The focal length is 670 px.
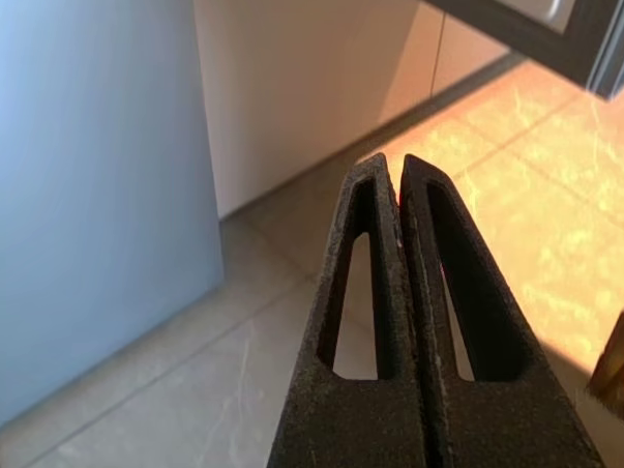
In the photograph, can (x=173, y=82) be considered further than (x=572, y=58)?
Yes

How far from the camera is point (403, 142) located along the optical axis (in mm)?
1495

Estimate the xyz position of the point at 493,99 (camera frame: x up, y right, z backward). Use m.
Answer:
(0.331, 0.441, -1.604)

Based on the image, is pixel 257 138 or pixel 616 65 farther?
pixel 257 138

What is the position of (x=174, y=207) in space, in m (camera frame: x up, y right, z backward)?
(0.042, -0.208, -1.006)

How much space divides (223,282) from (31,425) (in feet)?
1.243

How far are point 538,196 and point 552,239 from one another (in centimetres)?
12.0

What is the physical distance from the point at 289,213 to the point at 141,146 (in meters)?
0.504

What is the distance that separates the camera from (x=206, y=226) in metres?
1.084

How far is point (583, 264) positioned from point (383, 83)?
52.7 centimetres

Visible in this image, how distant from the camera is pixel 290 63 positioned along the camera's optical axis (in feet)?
3.580

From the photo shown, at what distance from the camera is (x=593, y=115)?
5.131 feet

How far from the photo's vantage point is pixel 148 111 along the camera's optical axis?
863mm

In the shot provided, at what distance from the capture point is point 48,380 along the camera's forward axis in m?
1.051

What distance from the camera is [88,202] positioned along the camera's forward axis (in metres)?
0.888

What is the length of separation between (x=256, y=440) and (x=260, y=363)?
13.4 centimetres

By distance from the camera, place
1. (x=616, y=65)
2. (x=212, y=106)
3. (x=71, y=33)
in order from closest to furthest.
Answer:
(x=616, y=65) → (x=71, y=33) → (x=212, y=106)

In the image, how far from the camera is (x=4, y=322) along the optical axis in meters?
0.918

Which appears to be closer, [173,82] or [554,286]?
[173,82]

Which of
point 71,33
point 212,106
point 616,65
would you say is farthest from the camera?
point 212,106

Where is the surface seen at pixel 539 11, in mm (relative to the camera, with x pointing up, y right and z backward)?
(132, 134, -382)

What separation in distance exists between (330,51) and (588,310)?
661 mm

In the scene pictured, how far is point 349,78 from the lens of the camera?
122.7 centimetres
